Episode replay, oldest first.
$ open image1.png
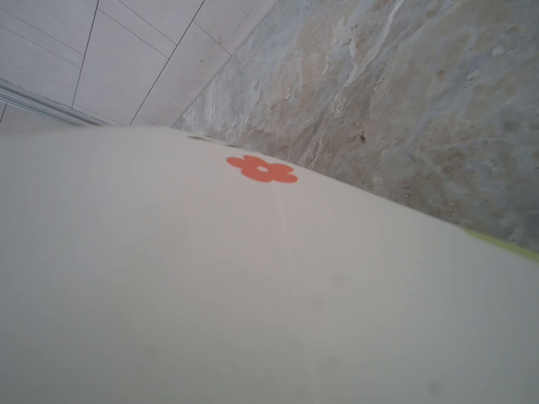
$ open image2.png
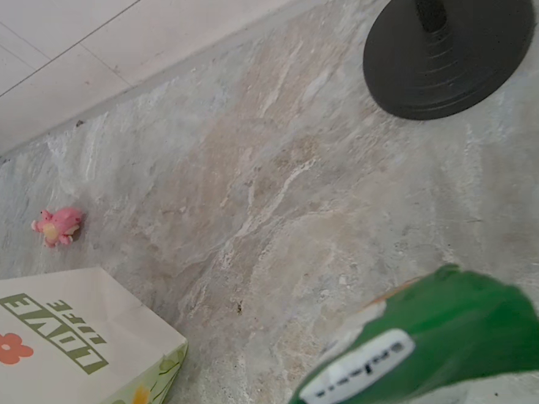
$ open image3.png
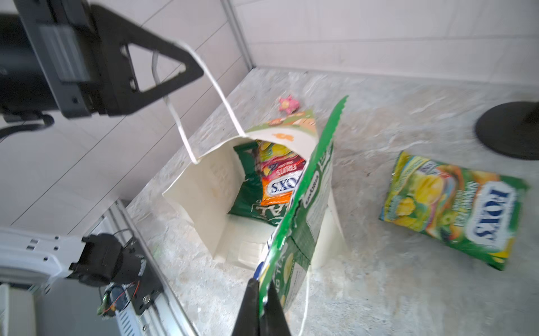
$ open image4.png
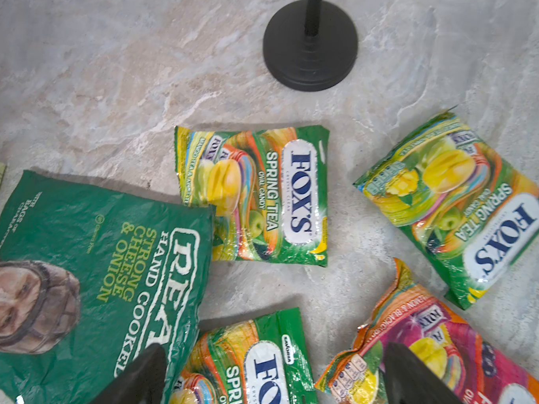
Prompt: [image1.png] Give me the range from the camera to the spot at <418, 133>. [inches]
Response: 6.8 in

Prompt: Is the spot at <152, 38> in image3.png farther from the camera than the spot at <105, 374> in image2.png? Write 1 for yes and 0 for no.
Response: 0

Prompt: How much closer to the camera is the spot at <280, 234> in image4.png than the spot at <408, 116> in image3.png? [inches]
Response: 6.6 in

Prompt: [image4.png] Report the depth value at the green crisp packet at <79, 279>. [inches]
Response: 10.3 in

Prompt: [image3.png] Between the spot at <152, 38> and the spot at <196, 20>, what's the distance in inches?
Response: 26.1 in

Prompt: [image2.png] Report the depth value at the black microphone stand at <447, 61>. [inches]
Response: 11.8 in

